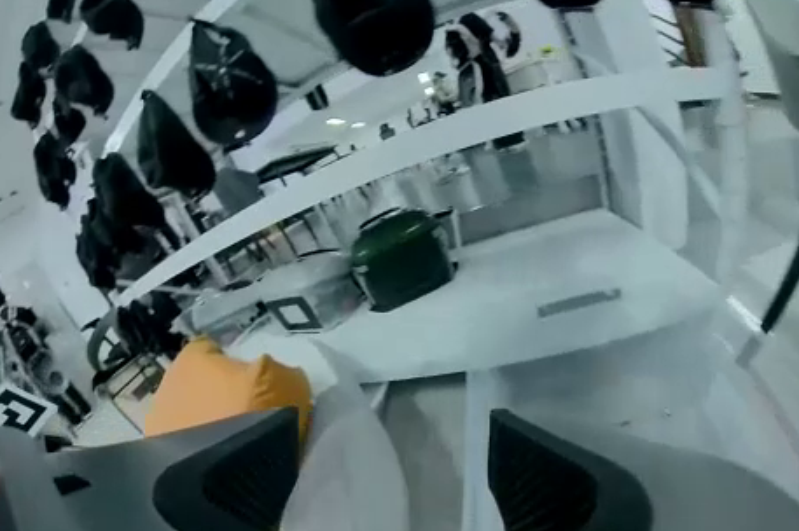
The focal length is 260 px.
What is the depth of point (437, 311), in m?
0.715
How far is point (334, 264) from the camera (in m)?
0.920
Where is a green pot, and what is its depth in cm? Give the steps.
Position in the image: (401, 257)
Endpoints: (353, 276), (441, 236)
Span in the image = √((441 - 353)² + (276 - 236)²) = 97 px
Physical span ≈ 28.4 cm
Depth = focal length × physical span / span in the image = 260 × 28.4 / 97 = 76.1 cm
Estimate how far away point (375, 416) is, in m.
0.420
